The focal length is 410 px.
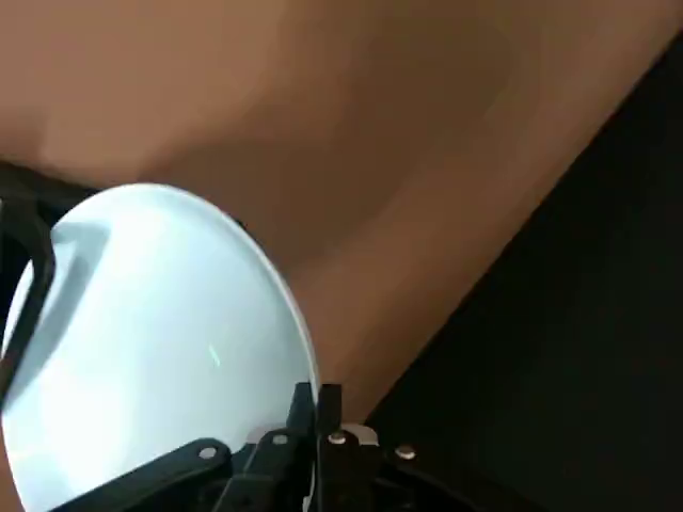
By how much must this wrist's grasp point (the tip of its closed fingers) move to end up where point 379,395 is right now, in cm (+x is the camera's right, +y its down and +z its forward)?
(6.8, 16.9, 51.6)

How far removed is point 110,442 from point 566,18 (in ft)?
1.483

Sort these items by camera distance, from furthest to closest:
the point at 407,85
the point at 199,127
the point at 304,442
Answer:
the point at 407,85, the point at 199,127, the point at 304,442

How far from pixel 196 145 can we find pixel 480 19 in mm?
231

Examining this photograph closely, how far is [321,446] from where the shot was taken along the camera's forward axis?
0.106 metres

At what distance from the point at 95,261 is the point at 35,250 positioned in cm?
2.8

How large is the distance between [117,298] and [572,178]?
0.538 m

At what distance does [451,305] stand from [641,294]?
0.229 m

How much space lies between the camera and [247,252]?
0.153m

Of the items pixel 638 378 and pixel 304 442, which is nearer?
pixel 304 442

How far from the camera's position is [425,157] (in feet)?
1.224

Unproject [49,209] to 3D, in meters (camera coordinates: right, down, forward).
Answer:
(-0.151, -0.025, 0.211)

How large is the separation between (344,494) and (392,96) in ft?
0.949

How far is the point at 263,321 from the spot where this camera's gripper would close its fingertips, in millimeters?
37

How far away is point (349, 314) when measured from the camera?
1.541 ft

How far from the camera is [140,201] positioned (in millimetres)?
162

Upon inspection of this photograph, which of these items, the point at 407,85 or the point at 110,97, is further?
the point at 407,85

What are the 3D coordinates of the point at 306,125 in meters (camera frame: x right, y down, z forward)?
(-0.025, -0.093, 0.288)

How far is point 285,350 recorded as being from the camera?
15.2 cm

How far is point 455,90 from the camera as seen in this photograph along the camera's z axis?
0.342m

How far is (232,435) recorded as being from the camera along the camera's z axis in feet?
0.557

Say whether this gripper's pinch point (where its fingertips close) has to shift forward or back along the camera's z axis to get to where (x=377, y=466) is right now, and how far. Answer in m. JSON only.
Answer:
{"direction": "back", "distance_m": 0.053}

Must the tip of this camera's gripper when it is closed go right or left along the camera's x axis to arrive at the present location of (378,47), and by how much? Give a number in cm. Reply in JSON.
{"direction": "right", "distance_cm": 3.3}

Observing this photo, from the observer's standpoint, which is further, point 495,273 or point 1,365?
point 495,273

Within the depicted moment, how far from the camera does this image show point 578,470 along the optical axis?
485 mm

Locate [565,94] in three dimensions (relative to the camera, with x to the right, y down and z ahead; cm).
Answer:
(23.1, -17.0, 42.7)

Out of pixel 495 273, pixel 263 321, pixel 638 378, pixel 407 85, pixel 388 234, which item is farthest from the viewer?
pixel 495 273
